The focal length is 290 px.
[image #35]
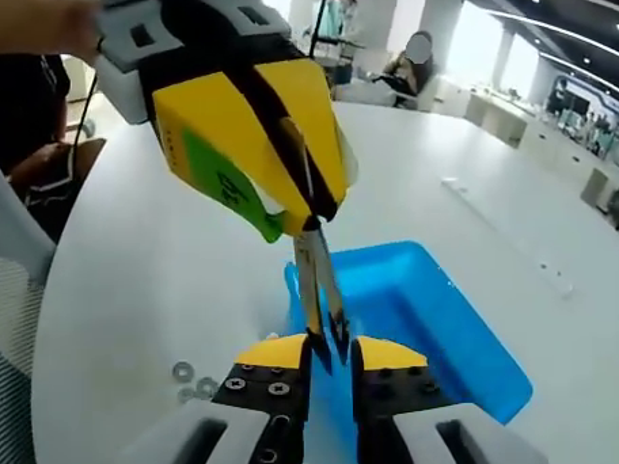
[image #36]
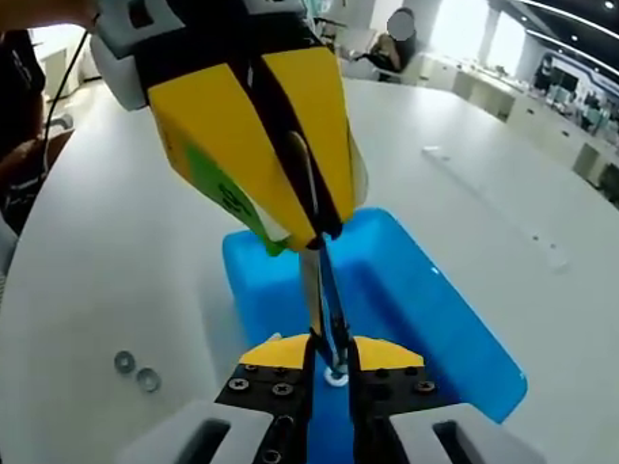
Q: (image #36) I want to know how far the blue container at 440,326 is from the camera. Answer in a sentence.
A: Relative to the camera, the blue container at 440,326 sits at a depth of 168 millimeters.
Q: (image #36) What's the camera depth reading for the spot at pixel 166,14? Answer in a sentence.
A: The distance between the lens and the spot at pixel 166,14 is 60 millimeters.
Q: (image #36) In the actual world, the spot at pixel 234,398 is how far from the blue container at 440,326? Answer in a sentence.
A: A straight line from the spot at pixel 234,398 to the blue container at 440,326 would be 145 millimeters long.
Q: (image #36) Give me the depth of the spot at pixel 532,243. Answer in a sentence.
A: The depth at the spot at pixel 532,243 is 289 millimeters.
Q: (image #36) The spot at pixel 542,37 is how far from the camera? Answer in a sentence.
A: Looking through the camera, the spot at pixel 542,37 is about 3121 millimeters away.
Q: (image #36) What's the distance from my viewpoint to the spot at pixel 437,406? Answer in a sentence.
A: The spot at pixel 437,406 has a depth from the camera of 63 millimeters.
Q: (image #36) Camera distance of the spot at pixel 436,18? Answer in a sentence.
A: The spot at pixel 436,18 lies at roughly 3006 millimeters from the camera.
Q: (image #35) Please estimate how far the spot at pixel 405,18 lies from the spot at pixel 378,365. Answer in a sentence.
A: The actual distance between the spot at pixel 405,18 and the spot at pixel 378,365 is close to 4421 millimeters.
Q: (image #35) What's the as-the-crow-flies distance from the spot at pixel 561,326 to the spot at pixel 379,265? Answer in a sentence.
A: The actual distance between the spot at pixel 561,326 and the spot at pixel 379,265 is close to 256 millimeters.
